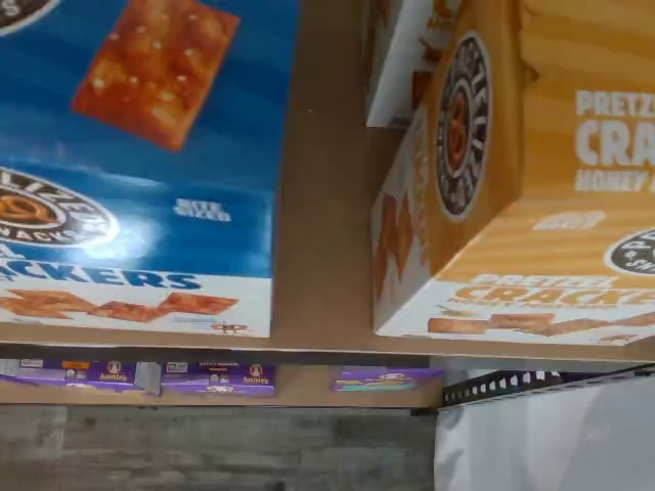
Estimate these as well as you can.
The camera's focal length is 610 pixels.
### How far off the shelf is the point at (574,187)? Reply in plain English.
Its height is 21.6 centimeters.

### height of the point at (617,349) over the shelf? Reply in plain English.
Its height is 0.0 centimeters.

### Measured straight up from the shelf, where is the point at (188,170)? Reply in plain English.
Its height is 21.3 centimeters.

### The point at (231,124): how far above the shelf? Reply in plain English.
Its height is 21.6 centimeters.

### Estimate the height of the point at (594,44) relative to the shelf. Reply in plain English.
It's 22.1 centimeters up.

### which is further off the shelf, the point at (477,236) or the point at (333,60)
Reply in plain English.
It's the point at (477,236).

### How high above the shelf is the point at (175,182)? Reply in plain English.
Its height is 21.0 centimeters.

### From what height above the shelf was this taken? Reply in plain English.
It's 33.8 centimeters up.

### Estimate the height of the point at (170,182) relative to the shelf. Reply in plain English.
Its height is 21.0 centimeters.

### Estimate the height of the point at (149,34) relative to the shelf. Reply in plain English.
It's 21.9 centimeters up.

